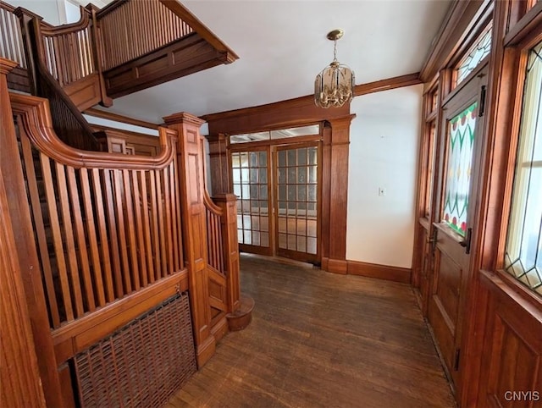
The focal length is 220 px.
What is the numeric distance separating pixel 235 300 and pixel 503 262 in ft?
6.58

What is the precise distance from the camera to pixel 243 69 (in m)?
2.42

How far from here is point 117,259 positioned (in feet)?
4.08

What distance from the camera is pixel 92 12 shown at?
2920 mm

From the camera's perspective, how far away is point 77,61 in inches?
112

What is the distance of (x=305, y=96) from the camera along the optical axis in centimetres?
313

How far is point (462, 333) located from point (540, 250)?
750 millimetres

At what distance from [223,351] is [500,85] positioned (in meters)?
2.51

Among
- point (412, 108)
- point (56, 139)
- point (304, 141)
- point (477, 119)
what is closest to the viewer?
point (56, 139)

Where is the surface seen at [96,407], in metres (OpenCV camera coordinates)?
(-0.90, 1.05, 1.12)

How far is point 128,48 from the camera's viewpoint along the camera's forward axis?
286 cm

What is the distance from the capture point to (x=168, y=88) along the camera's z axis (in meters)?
2.97

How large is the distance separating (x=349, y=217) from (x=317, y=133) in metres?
1.33

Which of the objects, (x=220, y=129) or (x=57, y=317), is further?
(x=220, y=129)

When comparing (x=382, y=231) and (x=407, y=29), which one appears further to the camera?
(x=382, y=231)

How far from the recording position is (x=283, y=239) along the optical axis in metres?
3.83

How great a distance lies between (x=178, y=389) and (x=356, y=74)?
3.38 meters

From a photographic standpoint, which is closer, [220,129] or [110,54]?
[110,54]

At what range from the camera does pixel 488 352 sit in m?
1.17

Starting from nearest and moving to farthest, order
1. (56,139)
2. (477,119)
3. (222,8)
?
(56,139) → (477,119) → (222,8)

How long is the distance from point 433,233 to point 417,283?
1.03 m

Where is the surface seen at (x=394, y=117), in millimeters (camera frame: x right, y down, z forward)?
(1548, -1090, 2744)

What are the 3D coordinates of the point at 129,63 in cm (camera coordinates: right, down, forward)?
(-184, -183, 283)
